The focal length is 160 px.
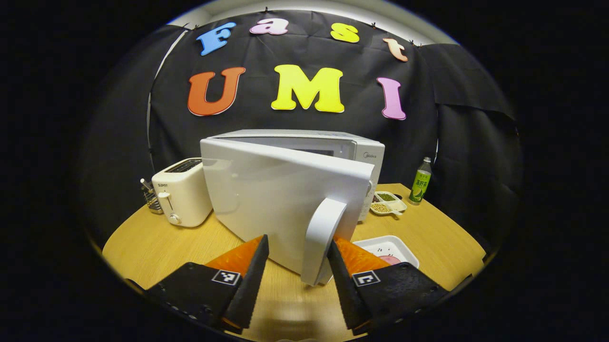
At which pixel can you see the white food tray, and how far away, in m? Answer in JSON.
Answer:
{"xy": [387, 248], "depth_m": 0.290}

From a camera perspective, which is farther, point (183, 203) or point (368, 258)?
point (183, 203)

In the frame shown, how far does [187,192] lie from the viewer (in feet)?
0.944

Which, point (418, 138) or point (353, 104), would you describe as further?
point (418, 138)

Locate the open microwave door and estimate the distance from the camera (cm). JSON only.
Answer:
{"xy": [286, 204], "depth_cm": 16.7}

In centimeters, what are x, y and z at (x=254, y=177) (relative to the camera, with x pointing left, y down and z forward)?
(6.0, 0.4, 18.1)

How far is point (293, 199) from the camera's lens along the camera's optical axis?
0.519ft

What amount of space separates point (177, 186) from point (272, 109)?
0.563 metres

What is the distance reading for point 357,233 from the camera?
358mm

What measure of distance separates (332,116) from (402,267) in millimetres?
746

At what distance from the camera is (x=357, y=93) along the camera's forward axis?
66.4 centimetres

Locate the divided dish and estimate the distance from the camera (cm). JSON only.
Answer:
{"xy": [387, 203], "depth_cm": 48.9}

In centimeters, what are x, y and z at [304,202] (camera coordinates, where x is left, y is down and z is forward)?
(-0.1, 3.3, 15.1)

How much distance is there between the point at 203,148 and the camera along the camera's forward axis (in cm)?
25.4

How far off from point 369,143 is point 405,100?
2.407ft

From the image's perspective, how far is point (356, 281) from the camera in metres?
0.062

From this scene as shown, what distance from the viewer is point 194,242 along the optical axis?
27.2cm

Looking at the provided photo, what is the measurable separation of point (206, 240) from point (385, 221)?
1.667 feet

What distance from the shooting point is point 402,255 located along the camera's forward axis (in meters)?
0.254
